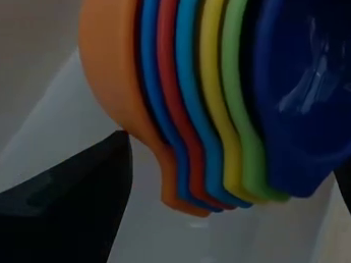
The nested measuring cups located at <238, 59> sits 0.051 m from the gripper's fingertips.
